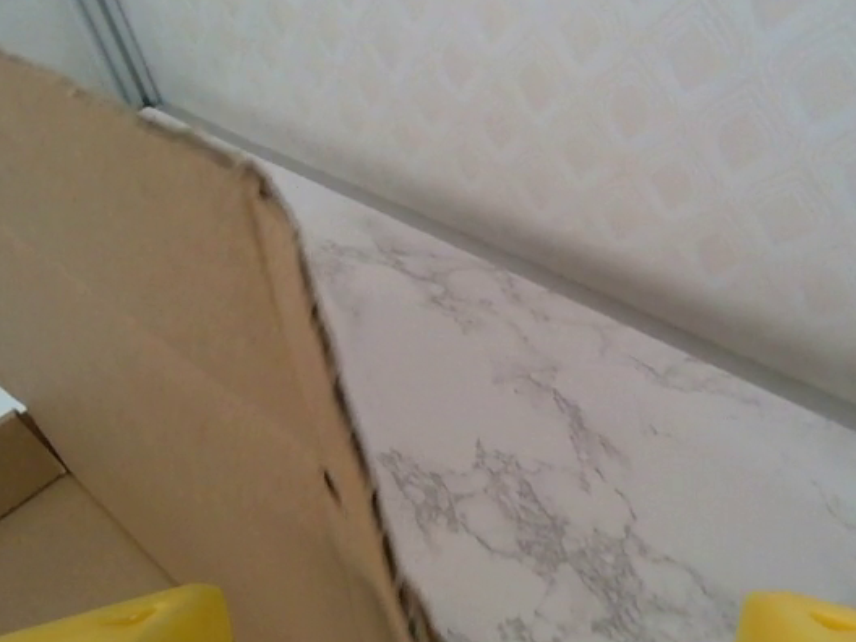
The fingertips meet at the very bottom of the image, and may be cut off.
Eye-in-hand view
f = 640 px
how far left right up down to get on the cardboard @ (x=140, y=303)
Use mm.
left 56 millimeters / up 39 millimeters
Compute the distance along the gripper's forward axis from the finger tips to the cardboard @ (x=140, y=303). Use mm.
28 millimeters
